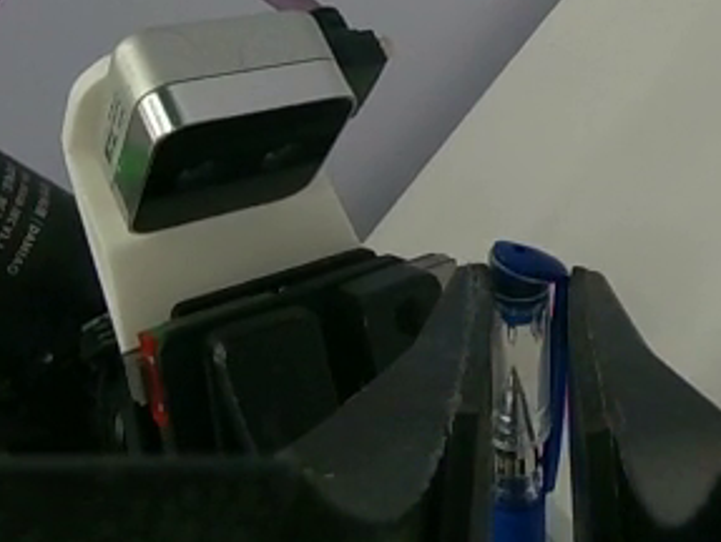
point <59, 194>–point <262, 48> distance (millimetres):
103
point <674, 194> observed depth (millimetres):
517
point <59, 194>/point <410, 171> farther from lens:
point <410, 171>
depth at point <262, 48> (millimetres):
193
point <453, 124> depth estimate (millimetres):
749
point <674, 194> → point <400, 136> length (millimetres):
269
